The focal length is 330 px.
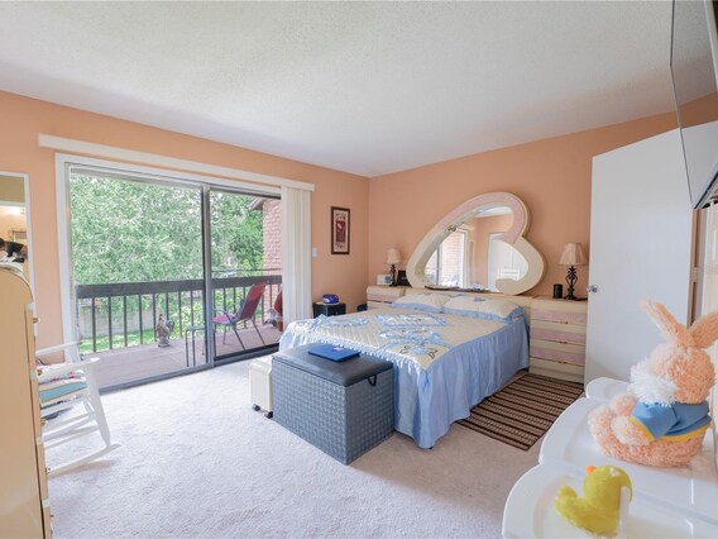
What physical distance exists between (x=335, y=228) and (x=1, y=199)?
11.0 ft

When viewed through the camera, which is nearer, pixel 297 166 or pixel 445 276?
pixel 297 166

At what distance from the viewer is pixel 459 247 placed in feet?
18.1

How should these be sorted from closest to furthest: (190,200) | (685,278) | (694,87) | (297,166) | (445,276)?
(694,87), (685,278), (190,200), (297,166), (445,276)

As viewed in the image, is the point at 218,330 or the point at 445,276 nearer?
the point at 218,330

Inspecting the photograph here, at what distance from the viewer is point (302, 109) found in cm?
277

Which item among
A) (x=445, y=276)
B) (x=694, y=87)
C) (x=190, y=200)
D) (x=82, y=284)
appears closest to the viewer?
(x=694, y=87)

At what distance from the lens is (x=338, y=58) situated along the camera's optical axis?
204 centimetres

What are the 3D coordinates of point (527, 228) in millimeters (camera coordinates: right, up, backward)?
(1842, 451, -3778)

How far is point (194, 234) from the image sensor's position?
3602 millimetres

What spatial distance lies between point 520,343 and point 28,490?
361 centimetres

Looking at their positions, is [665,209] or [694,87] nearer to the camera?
[694,87]

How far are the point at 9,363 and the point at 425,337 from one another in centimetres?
234

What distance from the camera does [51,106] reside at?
2.51 metres

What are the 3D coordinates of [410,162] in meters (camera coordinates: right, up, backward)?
(0.67, 1.42, -4.50)

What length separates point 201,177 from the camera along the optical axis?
134 inches

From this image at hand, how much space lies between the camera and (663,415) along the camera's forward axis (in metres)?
0.84

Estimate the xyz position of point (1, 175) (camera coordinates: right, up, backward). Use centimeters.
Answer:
(-263, 69, -232)

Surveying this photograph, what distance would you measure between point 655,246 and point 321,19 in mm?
2743

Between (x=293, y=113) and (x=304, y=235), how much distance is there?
1.72 metres

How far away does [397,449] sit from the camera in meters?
2.15

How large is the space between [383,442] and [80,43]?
9.90 ft

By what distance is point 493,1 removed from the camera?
5.35 feet
